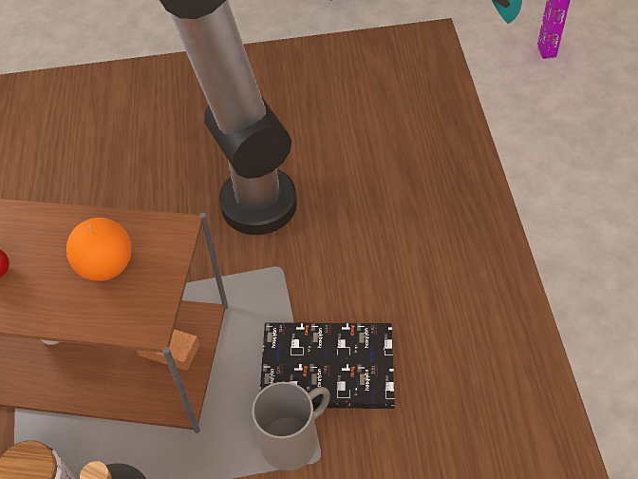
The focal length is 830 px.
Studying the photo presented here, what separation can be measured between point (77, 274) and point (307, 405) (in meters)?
0.359

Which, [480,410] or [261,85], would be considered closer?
[480,410]

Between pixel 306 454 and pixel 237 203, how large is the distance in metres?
0.466

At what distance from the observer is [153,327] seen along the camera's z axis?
1038mm

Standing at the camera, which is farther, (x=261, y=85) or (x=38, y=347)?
(x=261, y=85)

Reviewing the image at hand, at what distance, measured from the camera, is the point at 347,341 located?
49.99 inches

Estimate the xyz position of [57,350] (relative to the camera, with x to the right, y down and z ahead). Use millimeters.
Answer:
(-412, 174, 1291)

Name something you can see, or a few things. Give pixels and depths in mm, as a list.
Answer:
- mug (285, 419): 1211 mm
- book (332, 361): 1250 mm

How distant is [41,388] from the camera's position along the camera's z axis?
4.107ft

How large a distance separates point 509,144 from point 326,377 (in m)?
1.538

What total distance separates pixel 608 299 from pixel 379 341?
1.174m

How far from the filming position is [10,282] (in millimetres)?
1088

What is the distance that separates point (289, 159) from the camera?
1524 mm

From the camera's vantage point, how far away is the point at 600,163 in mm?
2513

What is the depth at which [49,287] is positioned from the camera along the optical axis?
1.081 meters

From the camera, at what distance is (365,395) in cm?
121.5

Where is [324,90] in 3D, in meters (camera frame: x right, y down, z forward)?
(0.010, -0.291, 1.627)

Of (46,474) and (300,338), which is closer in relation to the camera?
(46,474)
